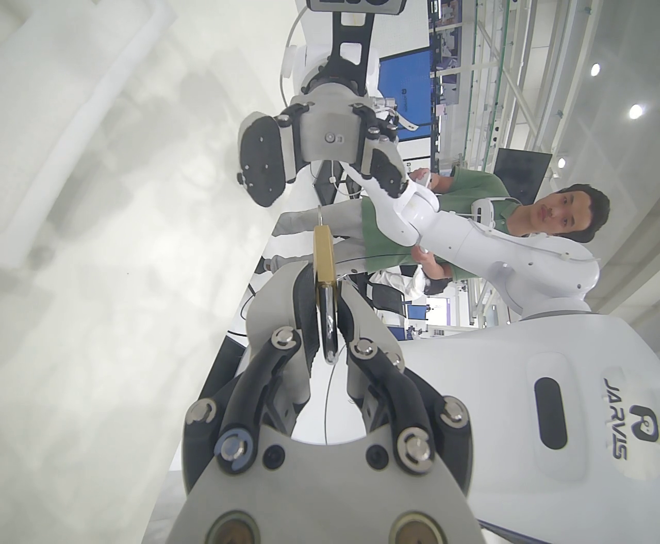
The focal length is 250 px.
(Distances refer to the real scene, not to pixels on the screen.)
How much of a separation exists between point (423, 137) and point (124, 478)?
4.590m

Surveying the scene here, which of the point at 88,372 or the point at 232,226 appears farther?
the point at 232,226

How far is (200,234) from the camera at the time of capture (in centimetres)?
35.1

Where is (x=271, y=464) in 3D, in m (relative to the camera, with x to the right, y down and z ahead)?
(-0.013, 0.045, 0.059)

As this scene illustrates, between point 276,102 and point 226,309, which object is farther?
point 276,102

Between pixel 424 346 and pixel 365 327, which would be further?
pixel 424 346

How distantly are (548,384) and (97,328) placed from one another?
0.471 meters

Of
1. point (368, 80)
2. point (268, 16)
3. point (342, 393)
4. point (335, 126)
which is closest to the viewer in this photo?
point (335, 126)

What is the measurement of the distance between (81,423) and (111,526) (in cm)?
13.7

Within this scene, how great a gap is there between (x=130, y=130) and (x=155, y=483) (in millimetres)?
426

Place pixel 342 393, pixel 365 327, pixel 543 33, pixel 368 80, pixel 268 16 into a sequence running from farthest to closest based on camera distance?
pixel 543 33 → pixel 268 16 → pixel 342 393 → pixel 368 80 → pixel 365 327

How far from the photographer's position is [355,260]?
1167 millimetres

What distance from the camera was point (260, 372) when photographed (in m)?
0.076

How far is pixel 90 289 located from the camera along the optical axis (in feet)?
0.751

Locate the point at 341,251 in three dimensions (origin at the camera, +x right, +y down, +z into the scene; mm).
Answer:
(78, -151, 1180)

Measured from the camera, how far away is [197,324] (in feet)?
1.166

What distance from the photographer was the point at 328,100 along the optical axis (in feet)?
0.661

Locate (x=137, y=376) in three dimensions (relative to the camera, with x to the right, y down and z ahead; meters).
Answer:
(-0.219, 0.109, 0.276)

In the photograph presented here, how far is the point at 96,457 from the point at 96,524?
0.078 meters

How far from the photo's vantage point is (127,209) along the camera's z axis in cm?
25.6

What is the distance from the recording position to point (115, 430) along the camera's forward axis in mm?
252

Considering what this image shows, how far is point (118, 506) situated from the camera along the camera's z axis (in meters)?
0.249

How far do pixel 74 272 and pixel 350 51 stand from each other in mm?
329
